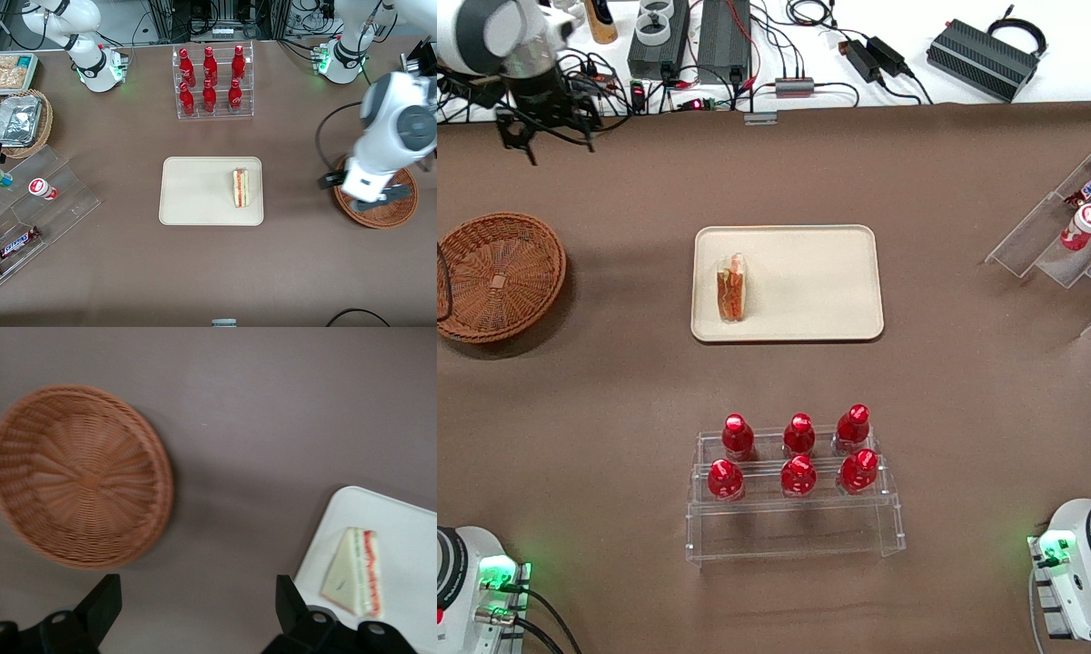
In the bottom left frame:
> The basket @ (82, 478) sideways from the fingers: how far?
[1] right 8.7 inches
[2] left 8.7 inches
[2]
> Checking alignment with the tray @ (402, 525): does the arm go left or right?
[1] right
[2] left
[1]
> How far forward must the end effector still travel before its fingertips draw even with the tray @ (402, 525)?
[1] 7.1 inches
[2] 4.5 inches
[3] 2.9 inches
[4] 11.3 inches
[4]
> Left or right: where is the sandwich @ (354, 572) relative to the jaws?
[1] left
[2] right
[2]
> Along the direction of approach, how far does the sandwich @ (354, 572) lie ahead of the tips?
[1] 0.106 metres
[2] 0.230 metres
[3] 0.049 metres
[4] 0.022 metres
[2]
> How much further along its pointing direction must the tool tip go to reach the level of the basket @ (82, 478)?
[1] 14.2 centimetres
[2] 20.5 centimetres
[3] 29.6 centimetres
[3]
